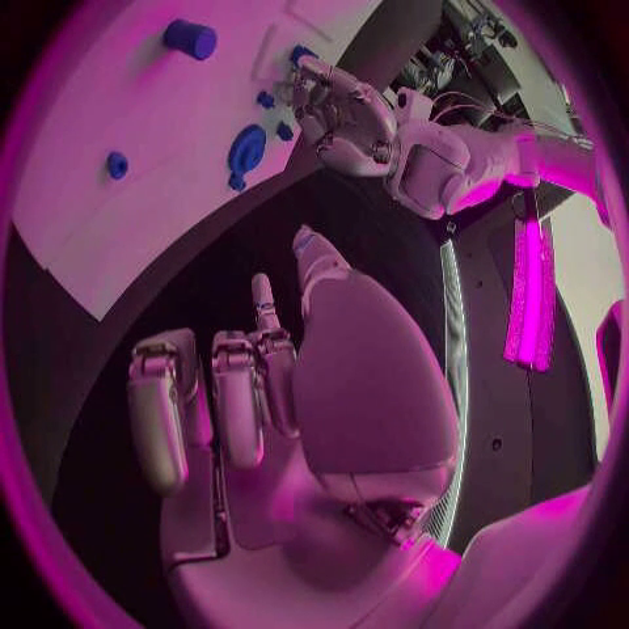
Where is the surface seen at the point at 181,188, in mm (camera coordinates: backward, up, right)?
(-145, 112, -142)

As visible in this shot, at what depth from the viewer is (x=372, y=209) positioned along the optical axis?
49.70 inches

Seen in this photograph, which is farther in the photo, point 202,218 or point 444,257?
point 444,257

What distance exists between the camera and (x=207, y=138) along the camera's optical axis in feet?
0.425

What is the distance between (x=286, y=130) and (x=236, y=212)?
0.167 metres

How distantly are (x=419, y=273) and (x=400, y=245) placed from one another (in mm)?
303

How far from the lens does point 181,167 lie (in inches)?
4.97

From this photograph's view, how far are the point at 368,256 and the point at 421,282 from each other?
0.702 m

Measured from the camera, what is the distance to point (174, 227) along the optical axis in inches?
6.91

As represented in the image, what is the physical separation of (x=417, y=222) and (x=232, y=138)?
2218 mm

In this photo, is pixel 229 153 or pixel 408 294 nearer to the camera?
pixel 229 153

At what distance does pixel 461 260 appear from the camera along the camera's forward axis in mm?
1640

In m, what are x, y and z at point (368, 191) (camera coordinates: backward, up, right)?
(-1.320, 0.837, 0.505)

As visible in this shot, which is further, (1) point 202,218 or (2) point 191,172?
(1) point 202,218

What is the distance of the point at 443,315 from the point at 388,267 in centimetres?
93.2

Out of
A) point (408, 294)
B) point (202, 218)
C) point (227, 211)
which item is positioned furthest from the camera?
point (408, 294)

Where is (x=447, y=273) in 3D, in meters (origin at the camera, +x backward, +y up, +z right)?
(-1.747, 0.403, 1.686)

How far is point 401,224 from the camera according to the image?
4.845 ft

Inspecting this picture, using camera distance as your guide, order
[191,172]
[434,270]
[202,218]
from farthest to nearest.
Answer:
[434,270] → [202,218] → [191,172]

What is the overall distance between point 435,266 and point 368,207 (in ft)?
3.646

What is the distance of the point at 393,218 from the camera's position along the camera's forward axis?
142.2 centimetres

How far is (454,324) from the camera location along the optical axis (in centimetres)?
141.3

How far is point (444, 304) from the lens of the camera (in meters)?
1.583
